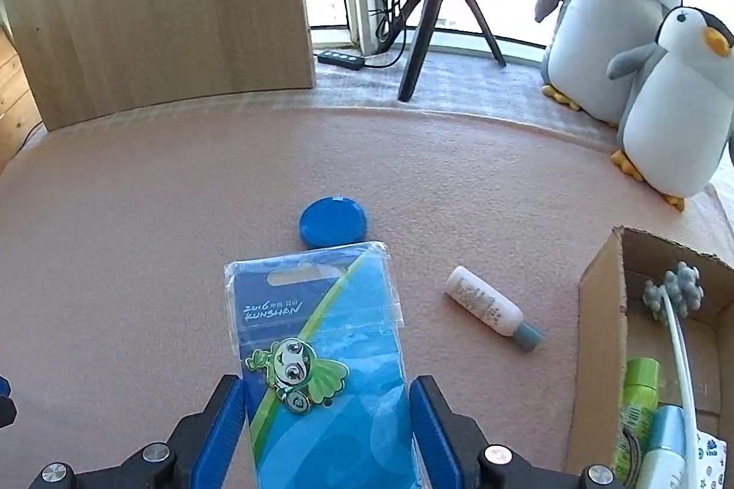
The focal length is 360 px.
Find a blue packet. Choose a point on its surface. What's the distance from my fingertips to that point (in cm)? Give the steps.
Where the fingertips would meet: pixel (328, 389), depth ≈ 12.9 cm
Blue packet: pixel (315, 320), depth ≈ 11.5 cm
Ahead = object depth - fingertip depth = 11.5 - 12.9 = -1.4 cm
Right of the fingertips ≈ -0.4 cm
Down from the fingertips ≈ -2.7 cm
Straight-line distance = √(ahead² + right² + down²) = √((-1.4)² + (-0.4)² + (-2.7)²) = 3.1 cm
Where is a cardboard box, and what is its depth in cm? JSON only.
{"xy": [607, 277], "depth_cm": 17.1}
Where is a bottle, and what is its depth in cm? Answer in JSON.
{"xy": [469, 291], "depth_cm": 21.6}
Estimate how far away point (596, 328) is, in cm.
17.5
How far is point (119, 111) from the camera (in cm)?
46.7
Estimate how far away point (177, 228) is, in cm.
30.3
